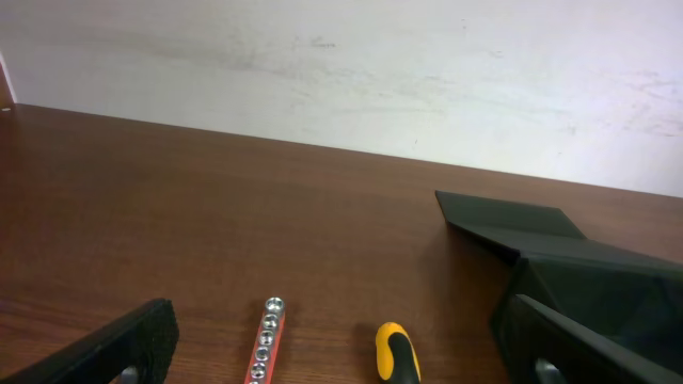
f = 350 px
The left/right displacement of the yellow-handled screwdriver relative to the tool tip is 39 millimeters to the right.
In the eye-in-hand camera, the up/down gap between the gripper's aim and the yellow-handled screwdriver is 139 millimeters down.
